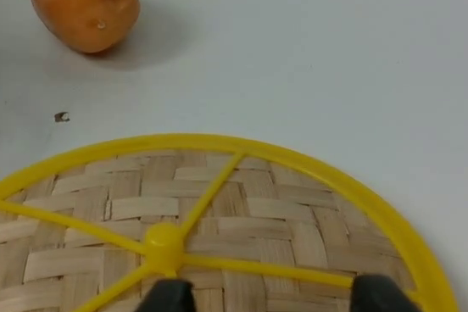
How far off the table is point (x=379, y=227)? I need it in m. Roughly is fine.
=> approximately 0.02 metres
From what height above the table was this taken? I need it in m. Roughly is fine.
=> approximately 0.24 metres
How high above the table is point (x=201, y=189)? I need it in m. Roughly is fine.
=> approximately 0.03 metres
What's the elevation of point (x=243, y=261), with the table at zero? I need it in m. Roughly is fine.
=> approximately 0.03 metres
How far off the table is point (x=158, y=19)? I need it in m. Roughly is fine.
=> approximately 0.00 metres
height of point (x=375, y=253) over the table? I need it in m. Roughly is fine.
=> approximately 0.02 metres
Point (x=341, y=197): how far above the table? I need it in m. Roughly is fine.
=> approximately 0.02 metres
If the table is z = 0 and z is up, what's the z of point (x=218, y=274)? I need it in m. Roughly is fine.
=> approximately 0.03 metres
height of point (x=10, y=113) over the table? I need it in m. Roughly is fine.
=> approximately 0.00 metres
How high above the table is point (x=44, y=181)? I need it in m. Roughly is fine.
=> approximately 0.02 metres
